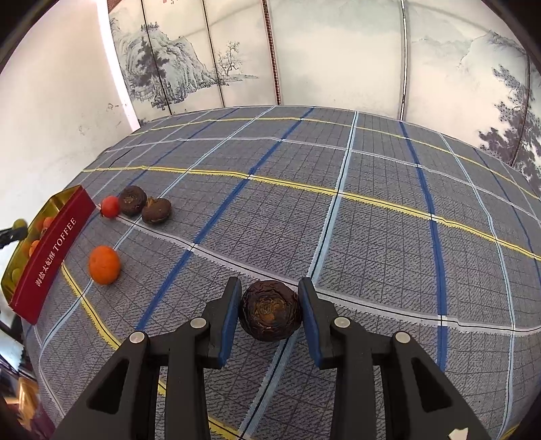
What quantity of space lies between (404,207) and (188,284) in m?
0.211

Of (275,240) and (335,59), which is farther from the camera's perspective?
(335,59)

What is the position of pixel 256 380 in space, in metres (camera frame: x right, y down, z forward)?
(-0.008, 0.088, 0.099)

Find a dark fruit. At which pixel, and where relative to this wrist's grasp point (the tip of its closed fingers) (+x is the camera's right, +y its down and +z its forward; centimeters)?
(270,311), offset (0.0, 0.3, -3.3)

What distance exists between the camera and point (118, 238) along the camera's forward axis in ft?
0.653

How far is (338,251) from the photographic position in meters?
0.154

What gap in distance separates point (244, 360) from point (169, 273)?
95 mm

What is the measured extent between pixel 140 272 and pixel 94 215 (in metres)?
0.188

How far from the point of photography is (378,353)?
0.194 ft

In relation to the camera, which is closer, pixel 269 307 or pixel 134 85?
pixel 269 307

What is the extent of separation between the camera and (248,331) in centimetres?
9.6

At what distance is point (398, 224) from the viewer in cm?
16.4

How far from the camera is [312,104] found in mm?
701

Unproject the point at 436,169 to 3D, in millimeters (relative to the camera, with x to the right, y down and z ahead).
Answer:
(241, -87, 219)

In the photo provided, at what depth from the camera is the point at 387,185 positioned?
0.203 m

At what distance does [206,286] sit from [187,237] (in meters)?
0.058

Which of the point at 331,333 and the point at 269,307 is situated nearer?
the point at 331,333

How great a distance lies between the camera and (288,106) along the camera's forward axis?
0.453 m
